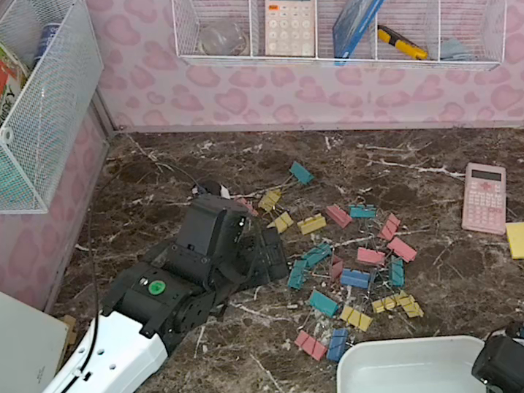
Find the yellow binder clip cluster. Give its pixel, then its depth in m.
(406, 302), 0.915 m
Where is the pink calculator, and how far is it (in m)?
(484, 199), 1.081 m
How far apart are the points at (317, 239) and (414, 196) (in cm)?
22.0
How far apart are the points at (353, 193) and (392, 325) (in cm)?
29.5
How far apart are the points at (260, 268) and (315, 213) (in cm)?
40.2
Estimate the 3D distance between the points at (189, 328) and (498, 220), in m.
0.690
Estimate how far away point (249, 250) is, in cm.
68.5
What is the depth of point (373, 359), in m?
0.852
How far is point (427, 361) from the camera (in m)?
0.866
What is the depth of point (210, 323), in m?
0.940
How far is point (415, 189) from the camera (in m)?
1.125
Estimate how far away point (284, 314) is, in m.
0.950
